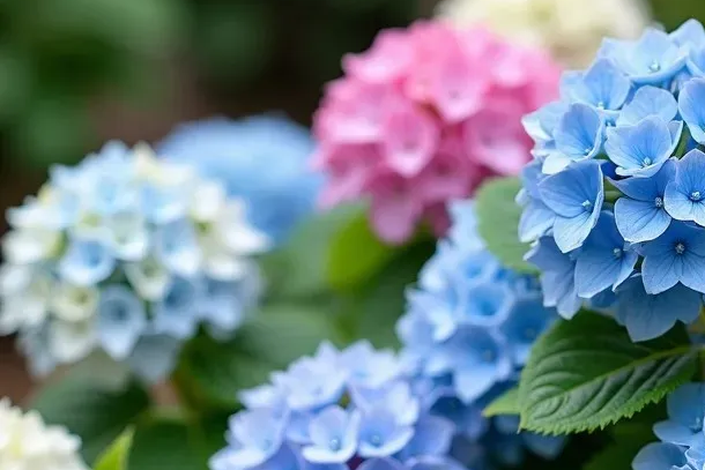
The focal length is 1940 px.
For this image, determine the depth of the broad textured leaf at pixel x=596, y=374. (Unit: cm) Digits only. 86.6
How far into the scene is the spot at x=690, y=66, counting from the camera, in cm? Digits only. 86.8
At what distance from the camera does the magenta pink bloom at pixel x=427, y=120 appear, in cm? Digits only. 107.1
